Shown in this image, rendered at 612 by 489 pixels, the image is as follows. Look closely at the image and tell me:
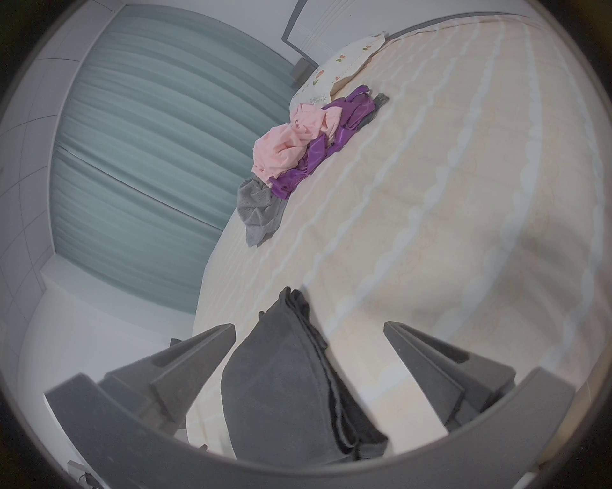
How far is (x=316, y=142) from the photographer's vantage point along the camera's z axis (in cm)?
31.7

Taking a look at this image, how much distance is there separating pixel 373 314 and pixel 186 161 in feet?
5.631

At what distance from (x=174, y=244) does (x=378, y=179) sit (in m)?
2.051

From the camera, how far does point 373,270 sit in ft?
0.503

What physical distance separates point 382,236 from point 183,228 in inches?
74.66

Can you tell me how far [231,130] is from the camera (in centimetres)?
116.2

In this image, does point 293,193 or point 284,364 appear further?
point 293,193

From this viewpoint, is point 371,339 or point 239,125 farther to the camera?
point 239,125

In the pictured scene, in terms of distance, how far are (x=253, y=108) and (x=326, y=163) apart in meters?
1.360

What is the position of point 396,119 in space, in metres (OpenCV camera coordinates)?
(0.141, -0.195, 0.198)

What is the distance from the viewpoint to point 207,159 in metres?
1.228

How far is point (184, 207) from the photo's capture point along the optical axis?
1.374m

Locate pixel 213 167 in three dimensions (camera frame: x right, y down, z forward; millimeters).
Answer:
(-832, -695, 1284)

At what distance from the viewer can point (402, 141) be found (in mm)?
178

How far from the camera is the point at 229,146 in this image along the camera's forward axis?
123.2 centimetres

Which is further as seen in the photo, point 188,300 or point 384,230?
point 188,300

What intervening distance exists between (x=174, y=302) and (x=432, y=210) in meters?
2.902

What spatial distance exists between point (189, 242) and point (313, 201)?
1824mm

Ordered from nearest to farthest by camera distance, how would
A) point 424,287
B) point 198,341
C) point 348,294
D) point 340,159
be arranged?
1. point 198,341
2. point 424,287
3. point 348,294
4. point 340,159

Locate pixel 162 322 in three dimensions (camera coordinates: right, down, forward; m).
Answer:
(-2.044, 1.110, 1.743)

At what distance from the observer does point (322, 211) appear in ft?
0.853

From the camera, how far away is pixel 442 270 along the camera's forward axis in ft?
0.337

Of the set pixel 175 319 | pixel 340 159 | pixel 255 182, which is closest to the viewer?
pixel 340 159
